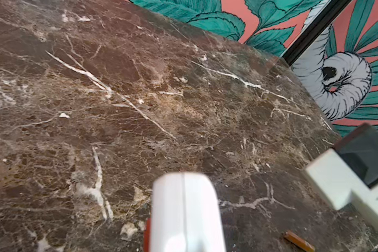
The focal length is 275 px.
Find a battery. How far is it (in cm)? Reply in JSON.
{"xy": [299, 242], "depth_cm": 33.6}
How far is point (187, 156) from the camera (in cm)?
32.9
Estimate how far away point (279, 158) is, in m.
0.444
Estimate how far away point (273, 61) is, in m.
0.710
